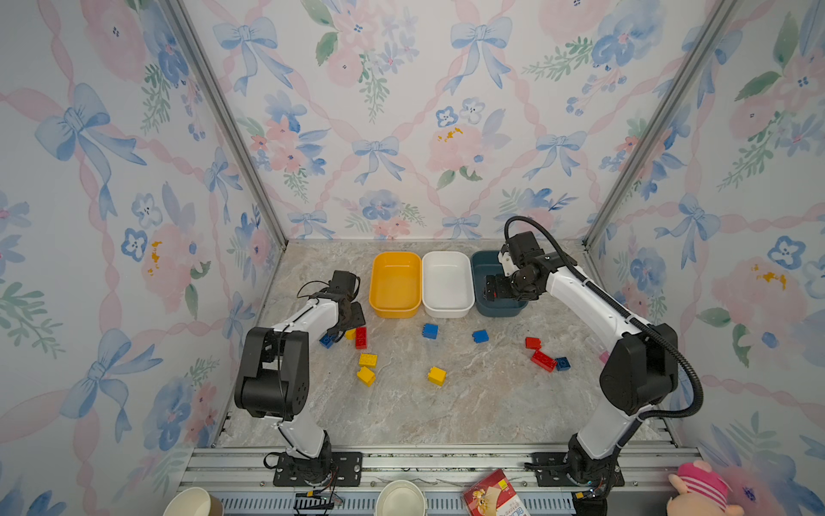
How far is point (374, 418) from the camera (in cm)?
83.2
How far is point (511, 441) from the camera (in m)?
0.800
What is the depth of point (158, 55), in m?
0.671
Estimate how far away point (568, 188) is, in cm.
108.9
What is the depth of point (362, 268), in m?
1.153
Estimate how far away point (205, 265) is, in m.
0.819
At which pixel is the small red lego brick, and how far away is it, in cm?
(530, 343), 96.3 cm
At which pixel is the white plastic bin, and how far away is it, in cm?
(447, 291), 107.7 cm
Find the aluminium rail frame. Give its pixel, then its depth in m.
(446, 477), 0.752 m
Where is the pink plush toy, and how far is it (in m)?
(695, 483), 0.685 m
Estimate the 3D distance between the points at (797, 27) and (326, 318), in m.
1.026
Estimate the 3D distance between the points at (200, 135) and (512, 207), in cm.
96.1
